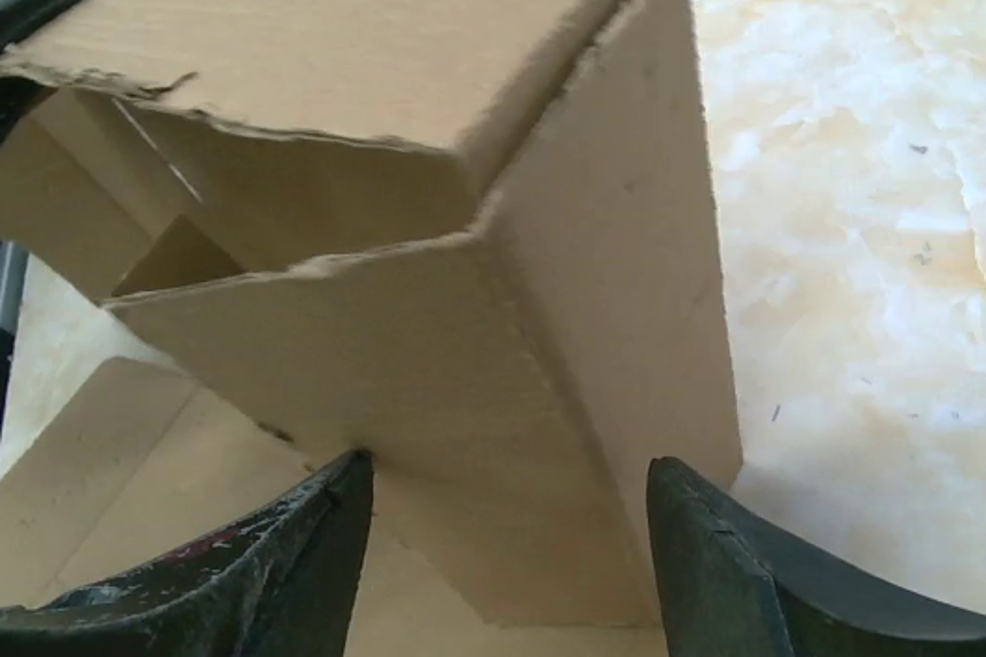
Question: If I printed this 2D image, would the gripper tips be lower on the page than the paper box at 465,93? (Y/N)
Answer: Y.

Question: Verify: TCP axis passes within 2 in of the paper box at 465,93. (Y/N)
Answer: N

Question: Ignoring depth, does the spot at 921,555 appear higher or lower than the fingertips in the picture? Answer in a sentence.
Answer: In the picture, the spot at 921,555 appears lower than the fingertips.

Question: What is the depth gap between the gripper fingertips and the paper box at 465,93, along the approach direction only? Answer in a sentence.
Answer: The paper box at 465,93 lies ahead of the gripper tips, along the gripper axis, by 0.4 in.

